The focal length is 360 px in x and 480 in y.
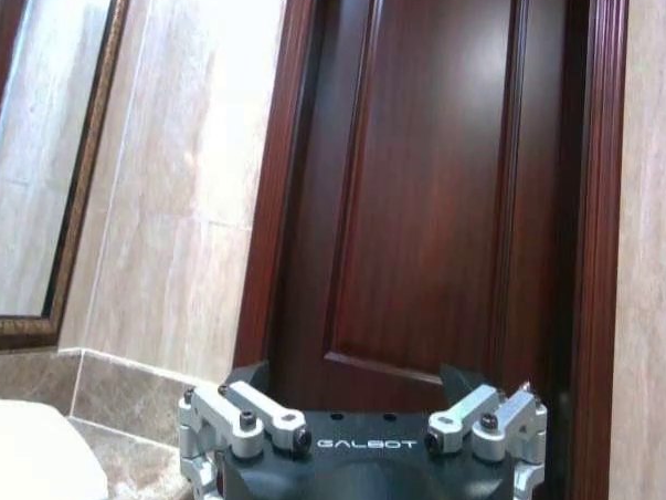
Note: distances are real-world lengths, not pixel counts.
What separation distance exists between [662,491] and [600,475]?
12.3 cm

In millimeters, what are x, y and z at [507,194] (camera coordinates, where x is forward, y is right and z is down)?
(915, 447, -107)

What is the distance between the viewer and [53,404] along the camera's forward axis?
2.547ft

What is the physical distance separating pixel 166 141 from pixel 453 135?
75.0 cm

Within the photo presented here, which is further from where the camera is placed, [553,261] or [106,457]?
[553,261]

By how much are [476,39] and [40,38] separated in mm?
1200

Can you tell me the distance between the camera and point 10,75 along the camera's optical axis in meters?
0.991

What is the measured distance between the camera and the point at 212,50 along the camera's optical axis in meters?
0.960

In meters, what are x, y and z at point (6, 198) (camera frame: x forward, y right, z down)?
(0.928, -0.835, -0.098)

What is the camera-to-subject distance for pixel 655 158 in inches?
31.34

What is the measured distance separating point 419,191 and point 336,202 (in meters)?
0.218

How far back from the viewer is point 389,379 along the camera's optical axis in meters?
0.880

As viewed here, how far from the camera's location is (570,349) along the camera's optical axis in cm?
78.4

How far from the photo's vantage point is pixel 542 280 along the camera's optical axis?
87.8 cm

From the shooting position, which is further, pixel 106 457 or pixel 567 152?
pixel 567 152

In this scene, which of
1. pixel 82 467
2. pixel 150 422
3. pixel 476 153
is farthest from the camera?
pixel 476 153

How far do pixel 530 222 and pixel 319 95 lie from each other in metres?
0.609

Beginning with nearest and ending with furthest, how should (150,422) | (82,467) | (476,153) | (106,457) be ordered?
(82,467), (106,457), (150,422), (476,153)

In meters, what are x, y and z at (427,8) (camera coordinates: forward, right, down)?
(1.007, 0.266, -0.508)

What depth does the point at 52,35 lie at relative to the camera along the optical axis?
100.0 centimetres

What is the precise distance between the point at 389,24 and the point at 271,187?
500 millimetres

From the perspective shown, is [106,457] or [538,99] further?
[538,99]

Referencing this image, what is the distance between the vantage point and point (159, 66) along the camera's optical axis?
96.8 centimetres
